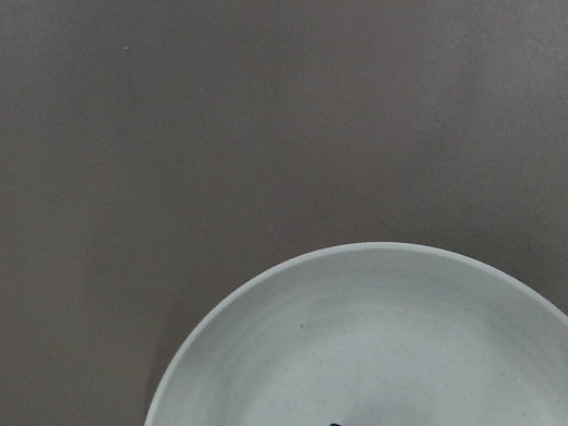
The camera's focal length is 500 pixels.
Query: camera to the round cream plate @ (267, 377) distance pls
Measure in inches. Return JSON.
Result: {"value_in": 8.7}
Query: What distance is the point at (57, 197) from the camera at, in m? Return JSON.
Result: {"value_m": 0.261}
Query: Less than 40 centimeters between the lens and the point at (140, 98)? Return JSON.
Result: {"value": true}
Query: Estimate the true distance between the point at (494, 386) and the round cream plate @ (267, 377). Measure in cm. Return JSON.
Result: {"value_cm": 9.6}
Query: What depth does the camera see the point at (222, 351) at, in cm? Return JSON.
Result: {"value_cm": 21.7}
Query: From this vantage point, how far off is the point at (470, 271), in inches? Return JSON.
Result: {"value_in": 8.0}
